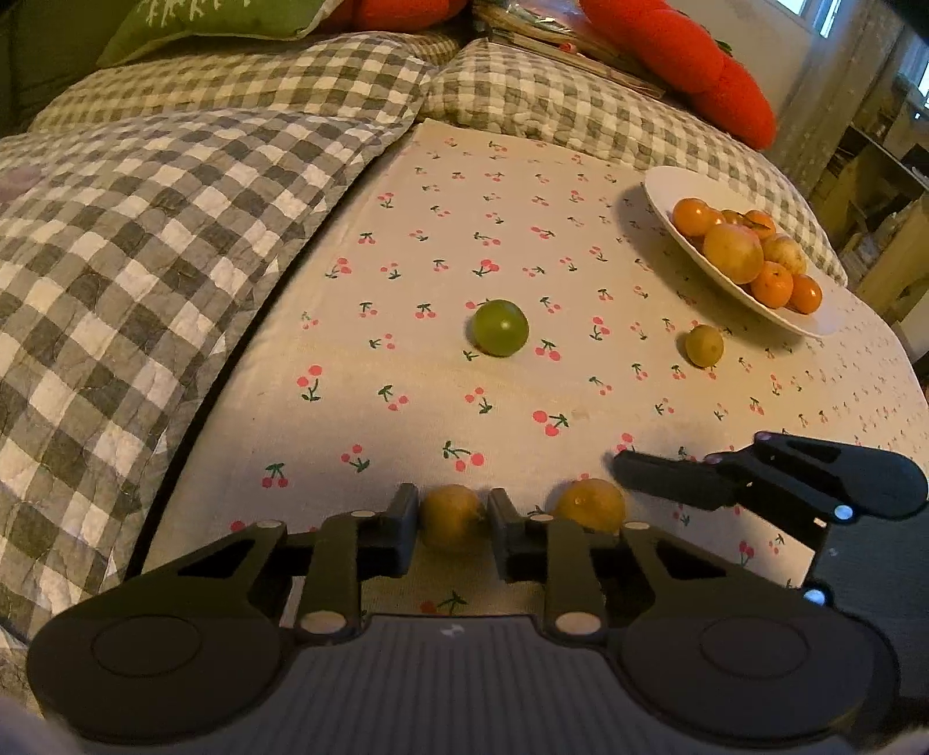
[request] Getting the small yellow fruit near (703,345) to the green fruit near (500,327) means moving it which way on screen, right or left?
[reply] left
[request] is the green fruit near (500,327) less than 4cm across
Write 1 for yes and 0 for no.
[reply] 1
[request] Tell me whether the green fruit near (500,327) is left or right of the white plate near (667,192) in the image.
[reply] left
